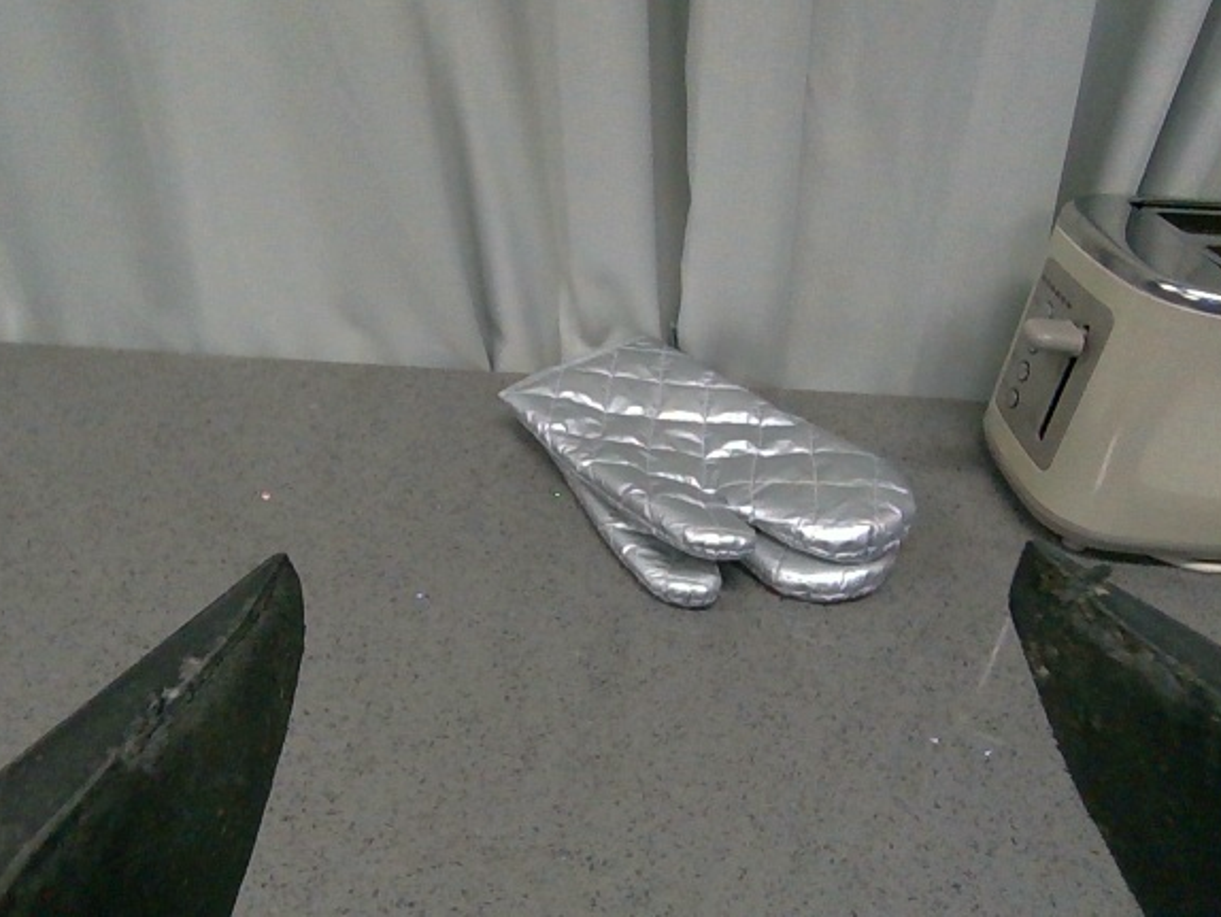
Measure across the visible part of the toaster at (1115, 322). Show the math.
Physical size ≈ 22.8 cm
Endpoints: (1115, 196), (1115, 549)
Apparent size = 549 − 196 = 353 px
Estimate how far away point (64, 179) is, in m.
0.637
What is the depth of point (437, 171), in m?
0.610
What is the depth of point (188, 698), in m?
0.073
